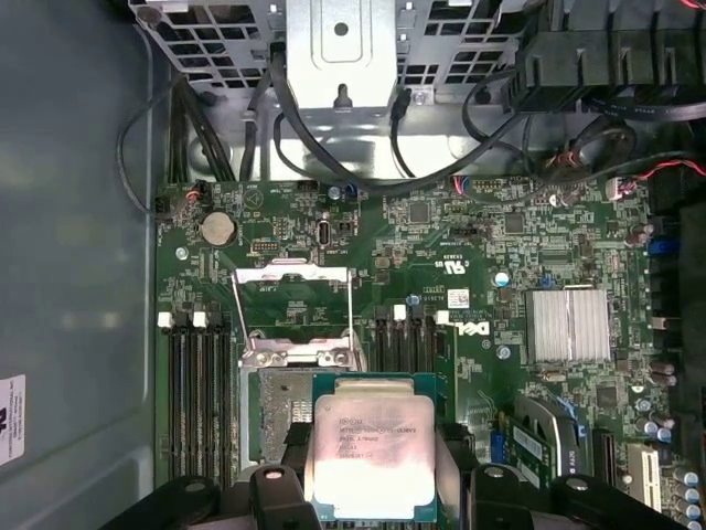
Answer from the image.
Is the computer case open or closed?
Open
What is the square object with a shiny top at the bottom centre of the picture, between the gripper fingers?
A CPU (computer processor)
Can you tell how far the point at pixel x=296, y=309 is from the camera? Round it. Use a full sentence.
Seen from the camera, the point at pixel x=296, y=309 lies at a depth of 10 in.
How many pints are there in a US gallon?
There are 8 pints in a US gallon.
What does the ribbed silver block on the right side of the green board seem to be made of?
Metal
Say how far the finned silver heatsink at pixel x=568, y=325 is from the surface at x=372, y=403. Round it. Use a full sentence.
The segment joining the finned silver heatsink at pixel x=568, y=325 and the surface at x=372, y=403 has a length of 6 in.
Could you check if the finned silver heatsink at pixel x=568, y=325 is closer to the camera than 4.5 in? Yes or no?
No
